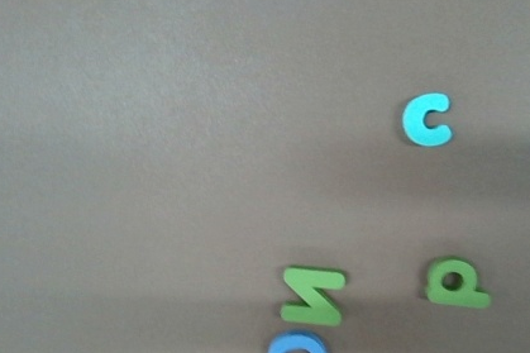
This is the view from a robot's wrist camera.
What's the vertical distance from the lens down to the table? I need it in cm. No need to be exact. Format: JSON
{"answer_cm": 25}
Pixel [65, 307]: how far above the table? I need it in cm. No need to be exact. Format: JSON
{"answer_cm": 0}
